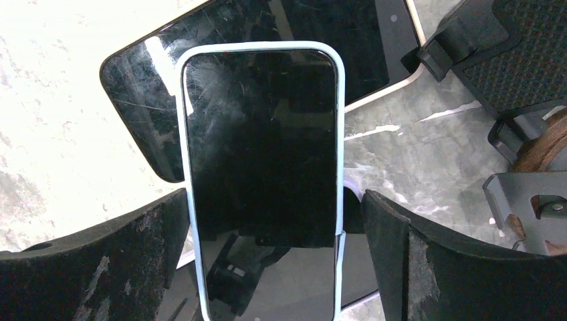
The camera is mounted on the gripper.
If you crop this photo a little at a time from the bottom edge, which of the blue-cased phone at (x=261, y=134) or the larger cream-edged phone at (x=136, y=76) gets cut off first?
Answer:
the blue-cased phone
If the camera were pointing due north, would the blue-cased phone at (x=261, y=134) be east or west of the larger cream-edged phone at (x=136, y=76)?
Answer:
east
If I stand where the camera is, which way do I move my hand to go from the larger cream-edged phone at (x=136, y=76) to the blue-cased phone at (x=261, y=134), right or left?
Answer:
right
